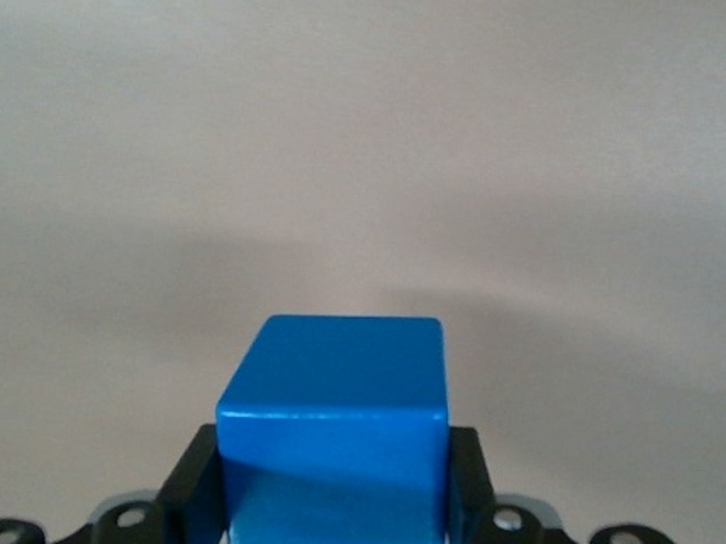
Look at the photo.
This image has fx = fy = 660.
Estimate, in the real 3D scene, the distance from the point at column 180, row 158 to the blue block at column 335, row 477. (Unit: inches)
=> ~6.9 inches
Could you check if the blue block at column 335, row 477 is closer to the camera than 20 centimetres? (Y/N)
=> Y
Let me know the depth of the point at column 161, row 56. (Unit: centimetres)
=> ~26.3 centimetres
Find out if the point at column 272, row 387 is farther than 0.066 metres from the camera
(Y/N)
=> Y
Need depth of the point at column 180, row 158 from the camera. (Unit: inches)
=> ~10.8 inches
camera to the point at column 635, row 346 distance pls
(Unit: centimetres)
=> ~28.0 centimetres
